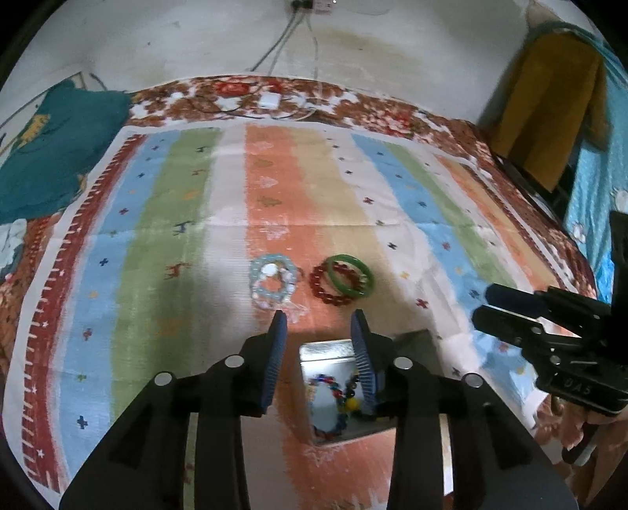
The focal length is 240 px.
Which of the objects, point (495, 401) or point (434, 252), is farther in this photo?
point (434, 252)

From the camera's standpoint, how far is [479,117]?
1.011 metres

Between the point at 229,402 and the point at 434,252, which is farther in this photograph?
the point at 434,252

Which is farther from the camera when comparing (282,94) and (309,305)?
(282,94)

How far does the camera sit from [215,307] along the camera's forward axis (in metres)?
0.265

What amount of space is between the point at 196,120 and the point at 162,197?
15.12 inches

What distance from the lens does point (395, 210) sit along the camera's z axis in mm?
469

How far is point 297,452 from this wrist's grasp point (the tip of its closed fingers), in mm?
167

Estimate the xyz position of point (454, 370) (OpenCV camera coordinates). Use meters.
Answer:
(0.182, 0.149, 0.260)

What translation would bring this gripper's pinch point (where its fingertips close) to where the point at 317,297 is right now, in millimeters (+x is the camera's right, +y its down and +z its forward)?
(-1, 15, 177)

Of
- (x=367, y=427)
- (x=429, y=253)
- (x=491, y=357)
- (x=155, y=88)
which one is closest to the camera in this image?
(x=367, y=427)

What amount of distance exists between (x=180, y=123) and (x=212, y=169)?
0.311 metres

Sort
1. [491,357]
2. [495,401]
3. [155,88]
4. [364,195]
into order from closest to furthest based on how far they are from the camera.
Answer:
[495,401]
[491,357]
[364,195]
[155,88]

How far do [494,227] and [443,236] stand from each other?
274mm

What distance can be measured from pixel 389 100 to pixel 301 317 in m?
1.068

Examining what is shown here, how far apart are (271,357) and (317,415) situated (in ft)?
0.582

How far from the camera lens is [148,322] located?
0.227 metres

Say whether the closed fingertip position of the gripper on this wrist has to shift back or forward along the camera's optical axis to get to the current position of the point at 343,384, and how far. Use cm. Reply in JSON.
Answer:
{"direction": "forward", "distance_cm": 11.0}

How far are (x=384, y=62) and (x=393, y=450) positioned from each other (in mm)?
1238

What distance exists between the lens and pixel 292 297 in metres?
0.300

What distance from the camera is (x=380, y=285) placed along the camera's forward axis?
34.4cm

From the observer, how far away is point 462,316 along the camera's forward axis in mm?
331

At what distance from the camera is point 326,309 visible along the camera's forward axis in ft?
0.986

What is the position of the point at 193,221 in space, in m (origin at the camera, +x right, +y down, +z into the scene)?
(-0.195, -0.059, 0.338)

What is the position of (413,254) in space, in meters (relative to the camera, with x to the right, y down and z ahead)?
(0.167, -0.008, 0.400)

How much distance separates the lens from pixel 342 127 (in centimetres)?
70.7

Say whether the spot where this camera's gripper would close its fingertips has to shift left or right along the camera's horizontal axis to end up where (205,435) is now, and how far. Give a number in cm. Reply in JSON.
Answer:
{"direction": "left", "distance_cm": 2.9}
